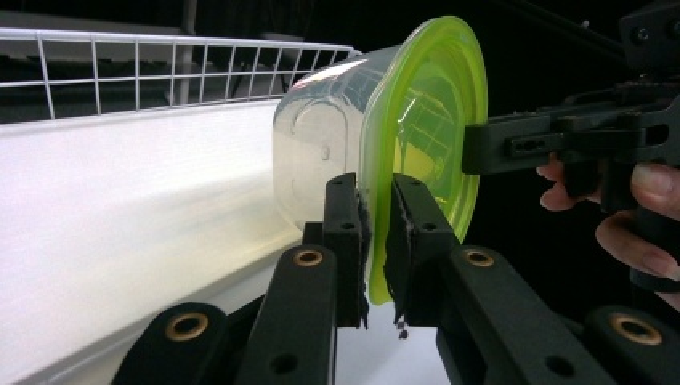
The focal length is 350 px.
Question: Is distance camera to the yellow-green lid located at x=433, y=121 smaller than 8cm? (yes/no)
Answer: No

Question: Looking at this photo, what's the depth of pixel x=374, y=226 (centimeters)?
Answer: 10.2cm

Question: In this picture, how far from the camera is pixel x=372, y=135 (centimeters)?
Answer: 10.0cm

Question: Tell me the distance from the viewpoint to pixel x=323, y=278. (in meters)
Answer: 0.065m

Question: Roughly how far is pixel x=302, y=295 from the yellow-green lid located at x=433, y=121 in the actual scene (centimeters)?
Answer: 11.9cm

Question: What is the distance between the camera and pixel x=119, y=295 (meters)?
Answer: 0.146m

